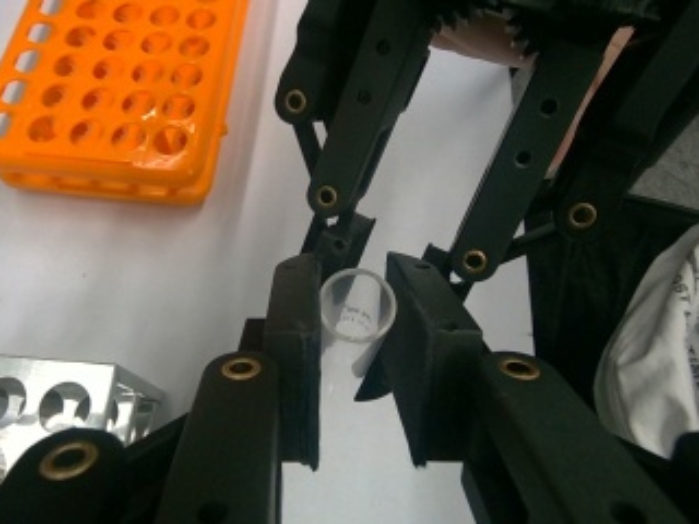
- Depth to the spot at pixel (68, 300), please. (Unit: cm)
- 25.0 centimeters
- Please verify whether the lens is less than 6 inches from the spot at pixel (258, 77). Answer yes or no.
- no
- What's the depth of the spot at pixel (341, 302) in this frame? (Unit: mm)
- 101 millimeters
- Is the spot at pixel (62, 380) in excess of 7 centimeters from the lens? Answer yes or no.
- yes
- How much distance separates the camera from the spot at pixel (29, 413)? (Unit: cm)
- 16.0 centimeters
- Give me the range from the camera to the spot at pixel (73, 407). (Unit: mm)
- 165 millimeters
